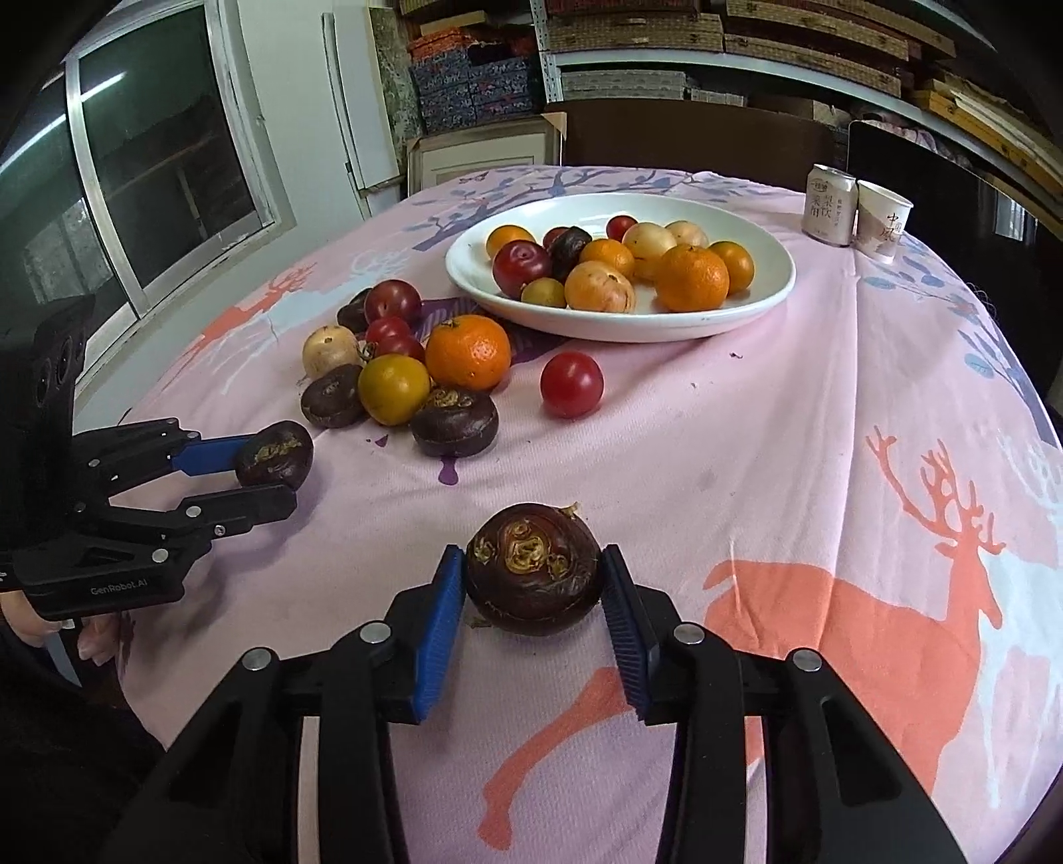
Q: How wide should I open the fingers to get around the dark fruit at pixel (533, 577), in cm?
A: 3.7 centimeters
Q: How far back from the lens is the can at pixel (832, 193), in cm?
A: 28.8 centimeters
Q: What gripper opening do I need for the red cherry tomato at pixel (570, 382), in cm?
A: 2.9 centimeters
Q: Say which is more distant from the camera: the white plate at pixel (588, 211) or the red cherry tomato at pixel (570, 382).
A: the white plate
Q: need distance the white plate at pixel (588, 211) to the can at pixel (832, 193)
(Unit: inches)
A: 11.1 inches
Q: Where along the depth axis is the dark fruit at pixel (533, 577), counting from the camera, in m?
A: 0.106 meters
